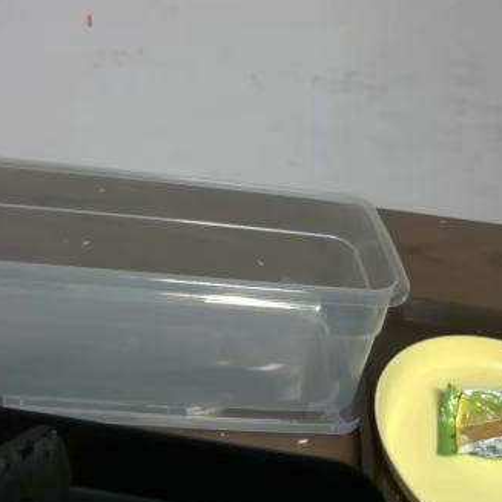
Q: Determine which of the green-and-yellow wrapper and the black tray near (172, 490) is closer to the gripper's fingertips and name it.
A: The black tray.
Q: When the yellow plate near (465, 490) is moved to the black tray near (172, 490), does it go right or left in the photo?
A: Left.
